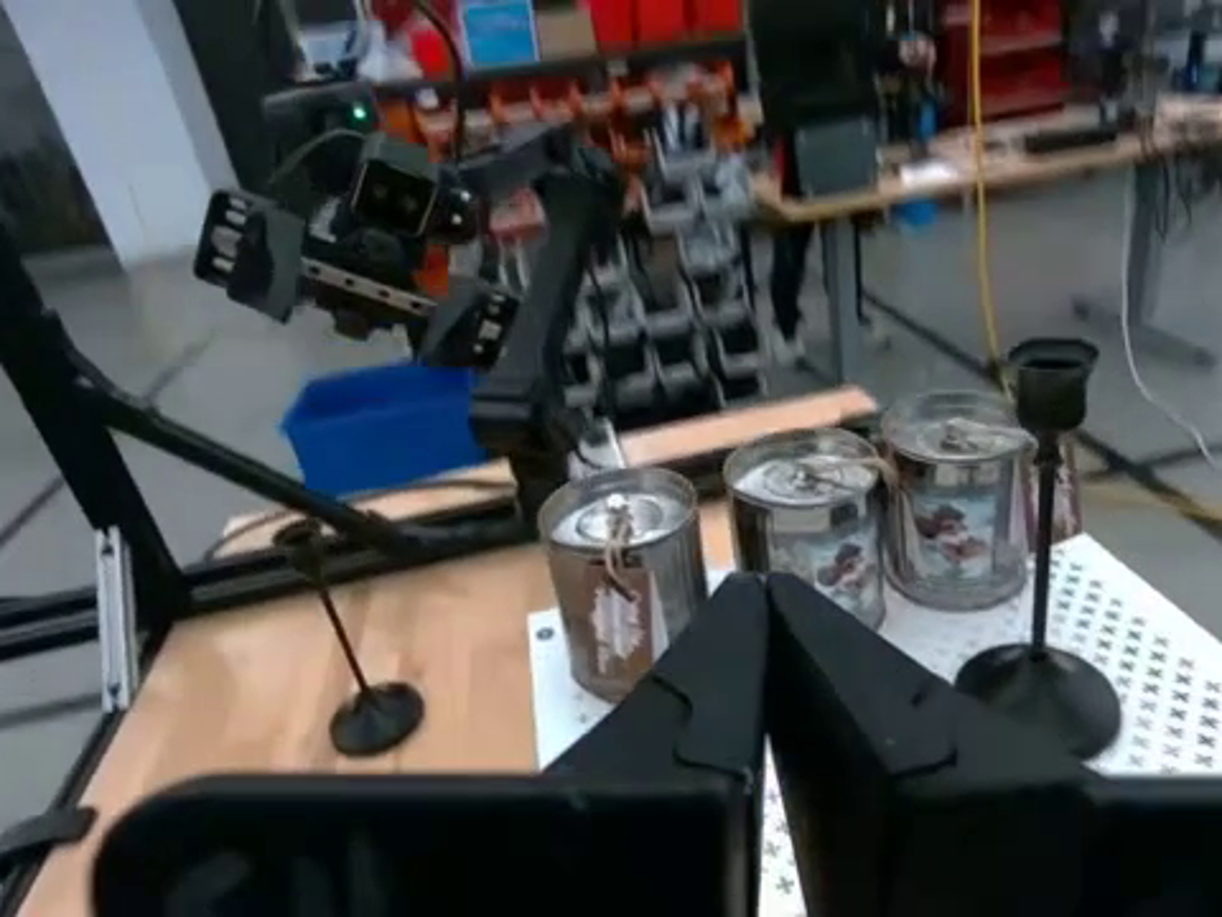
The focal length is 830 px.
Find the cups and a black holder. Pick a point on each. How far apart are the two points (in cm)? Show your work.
Cups: pixel (805, 520), depth ≈ 37.8 cm
Black holder: pixel (1034, 668), depth ≈ 35.2 cm
Offset across the image ≈ 11.2 cm
Depth offset = 37.8 − 35.2 = 2.6 cm
Straight-line distance = √(offset across the image² + depth offset²) = √(11.2² + 2.6²) = 11.5 cm
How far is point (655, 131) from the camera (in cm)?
218.3
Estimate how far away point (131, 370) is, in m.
4.08
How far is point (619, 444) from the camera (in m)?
0.91
